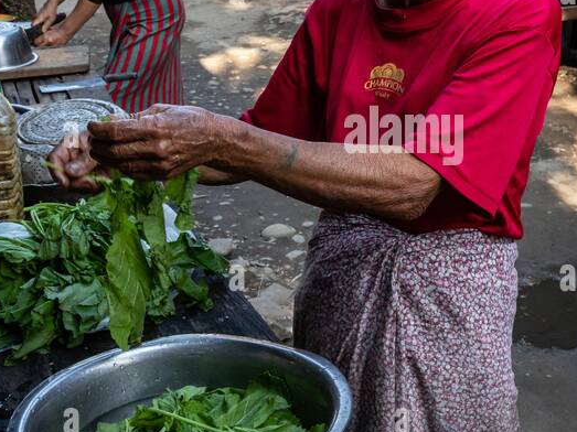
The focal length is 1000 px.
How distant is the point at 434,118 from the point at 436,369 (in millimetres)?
575

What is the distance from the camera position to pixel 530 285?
205 inches

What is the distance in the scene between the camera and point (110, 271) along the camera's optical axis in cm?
194

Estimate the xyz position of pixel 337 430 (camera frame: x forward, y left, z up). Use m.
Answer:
(1.67, -0.08, -0.35)

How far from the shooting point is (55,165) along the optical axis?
6.57 ft

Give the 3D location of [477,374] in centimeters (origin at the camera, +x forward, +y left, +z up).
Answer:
(209, -40, -33)

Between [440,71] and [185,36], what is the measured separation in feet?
28.3

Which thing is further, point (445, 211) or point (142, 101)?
point (142, 101)

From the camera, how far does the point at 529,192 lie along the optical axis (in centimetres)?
637

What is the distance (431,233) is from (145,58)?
3514 mm

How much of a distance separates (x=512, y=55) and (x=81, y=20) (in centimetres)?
384

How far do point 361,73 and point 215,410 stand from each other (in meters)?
0.74

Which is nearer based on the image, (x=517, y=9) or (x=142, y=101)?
(x=517, y=9)

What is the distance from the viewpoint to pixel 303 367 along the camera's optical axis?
190 cm

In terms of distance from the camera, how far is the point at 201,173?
6.85ft

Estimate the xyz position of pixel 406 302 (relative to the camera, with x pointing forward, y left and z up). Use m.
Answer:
(2.04, -0.24, -0.18)

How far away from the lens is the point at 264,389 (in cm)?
196

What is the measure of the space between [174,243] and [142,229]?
49 cm

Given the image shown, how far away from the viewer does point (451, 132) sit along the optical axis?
176 centimetres

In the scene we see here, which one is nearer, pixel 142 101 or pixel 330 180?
pixel 330 180

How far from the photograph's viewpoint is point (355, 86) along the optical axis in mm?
2069
